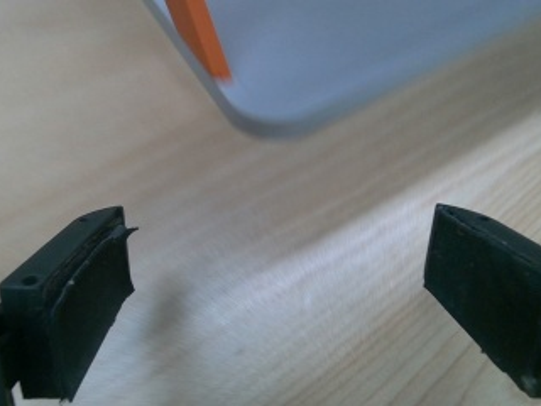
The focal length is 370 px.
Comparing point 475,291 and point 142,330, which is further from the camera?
point 142,330

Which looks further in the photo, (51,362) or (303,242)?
(303,242)

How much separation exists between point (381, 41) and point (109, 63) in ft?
0.489

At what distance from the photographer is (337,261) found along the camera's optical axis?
0.476 feet

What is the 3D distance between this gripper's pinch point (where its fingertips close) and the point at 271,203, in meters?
0.044

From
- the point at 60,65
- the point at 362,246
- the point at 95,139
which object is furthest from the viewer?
the point at 60,65

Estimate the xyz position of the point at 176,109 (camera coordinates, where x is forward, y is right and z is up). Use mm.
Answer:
(183, -48, 48)

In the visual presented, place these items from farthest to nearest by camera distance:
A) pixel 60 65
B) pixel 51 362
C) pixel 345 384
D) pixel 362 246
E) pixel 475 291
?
pixel 60 65 > pixel 362 246 > pixel 345 384 > pixel 475 291 > pixel 51 362

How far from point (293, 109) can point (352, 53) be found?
50mm

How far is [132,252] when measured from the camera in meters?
0.145

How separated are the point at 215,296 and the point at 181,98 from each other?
105 mm

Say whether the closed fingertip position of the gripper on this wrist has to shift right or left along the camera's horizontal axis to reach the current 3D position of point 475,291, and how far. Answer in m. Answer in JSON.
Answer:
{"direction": "right", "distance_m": 0.045}

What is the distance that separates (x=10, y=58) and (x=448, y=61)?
24.4cm

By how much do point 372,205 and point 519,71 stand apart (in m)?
0.114

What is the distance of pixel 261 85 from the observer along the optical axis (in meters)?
0.179

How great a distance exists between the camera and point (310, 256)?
5.74 inches

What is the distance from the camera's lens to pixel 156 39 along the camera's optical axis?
0.210m

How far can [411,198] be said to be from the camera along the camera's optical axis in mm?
159

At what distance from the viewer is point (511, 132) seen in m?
0.177

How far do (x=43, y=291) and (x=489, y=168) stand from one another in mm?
174

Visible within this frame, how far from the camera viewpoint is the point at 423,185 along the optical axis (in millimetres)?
163

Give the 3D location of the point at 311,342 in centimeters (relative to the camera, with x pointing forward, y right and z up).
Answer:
(13.0, 1.4, -4.9)

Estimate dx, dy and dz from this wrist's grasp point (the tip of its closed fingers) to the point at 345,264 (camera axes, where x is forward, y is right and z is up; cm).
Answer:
(3.1, 2.9, -1.6)

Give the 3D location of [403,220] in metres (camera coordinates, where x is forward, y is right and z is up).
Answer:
(0.154, 0.054, -0.007)

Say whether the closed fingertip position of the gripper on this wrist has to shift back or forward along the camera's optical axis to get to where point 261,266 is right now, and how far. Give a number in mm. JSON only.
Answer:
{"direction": "forward", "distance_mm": 30}

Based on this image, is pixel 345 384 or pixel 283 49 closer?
pixel 345 384

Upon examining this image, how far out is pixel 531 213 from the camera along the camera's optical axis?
156 millimetres
